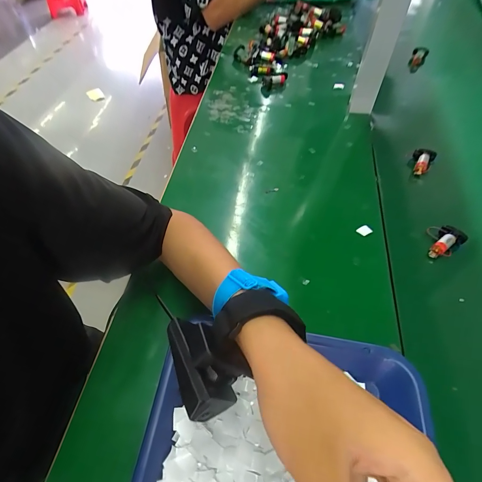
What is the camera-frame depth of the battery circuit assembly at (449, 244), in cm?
42.1
